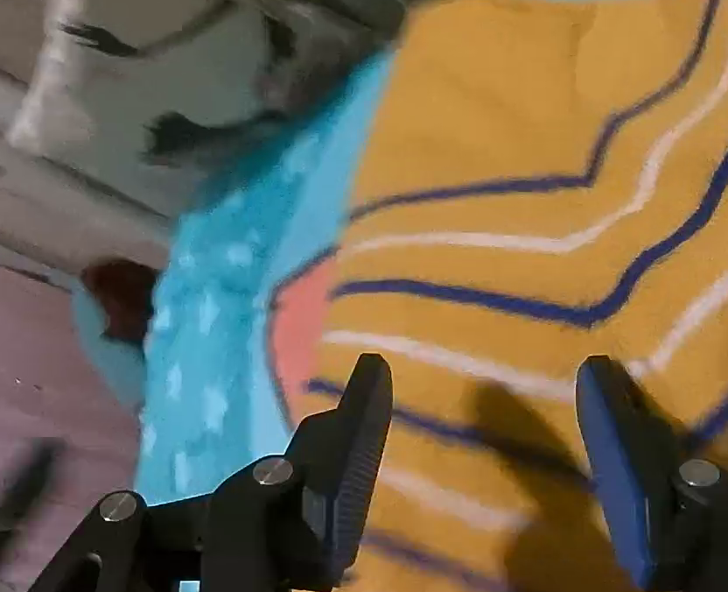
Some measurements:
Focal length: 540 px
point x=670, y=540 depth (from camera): 6 centimetres
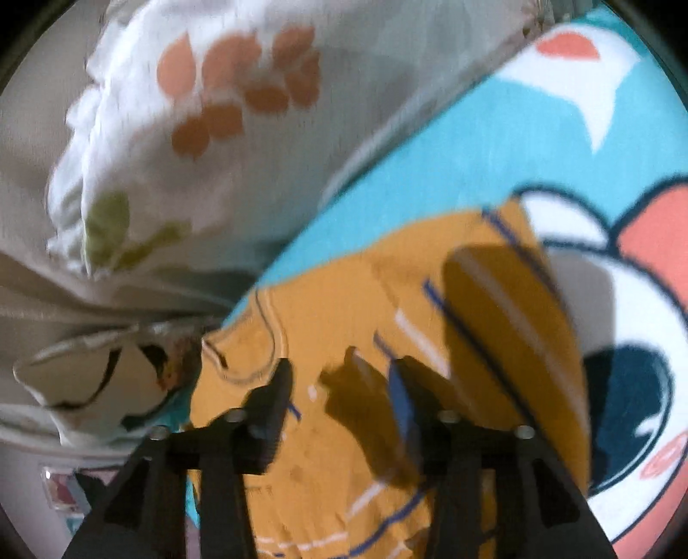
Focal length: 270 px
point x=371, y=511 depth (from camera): 11 centimetres
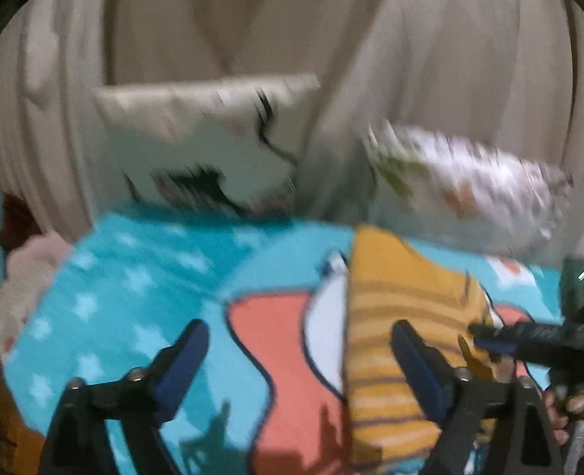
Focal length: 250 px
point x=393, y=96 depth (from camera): 33 centimetres
